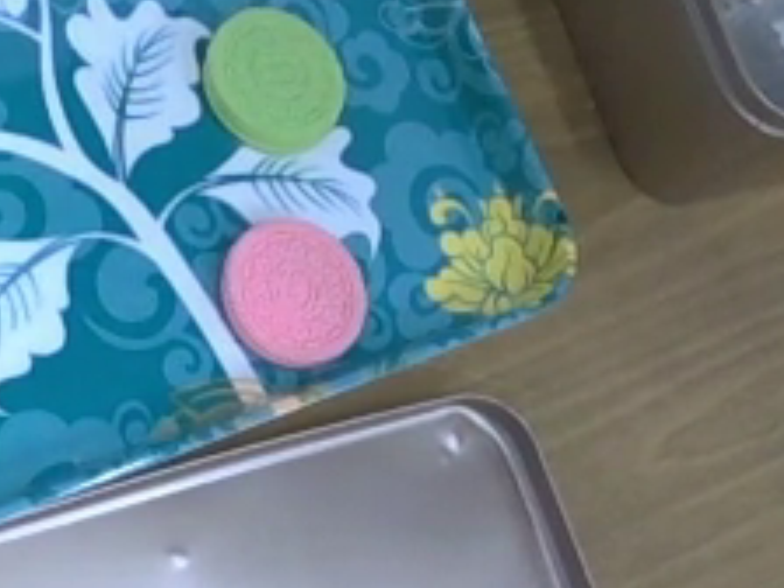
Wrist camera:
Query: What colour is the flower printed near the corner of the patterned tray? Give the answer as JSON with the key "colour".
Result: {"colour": "yellow"}
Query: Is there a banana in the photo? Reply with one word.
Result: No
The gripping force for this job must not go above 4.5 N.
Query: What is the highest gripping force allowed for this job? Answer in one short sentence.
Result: The highest gripping force allowed is 4.5 N.
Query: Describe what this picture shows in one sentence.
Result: Two round, patterned pieces, one green and one pink, sit on a teal tray with a leaf and flower design, with metal containers nearby on a wood-grain surface.
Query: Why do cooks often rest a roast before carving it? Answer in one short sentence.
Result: Resting helps the meat hold on to more of its juices when it is cut.
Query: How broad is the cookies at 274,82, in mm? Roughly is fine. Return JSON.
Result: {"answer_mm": 45}
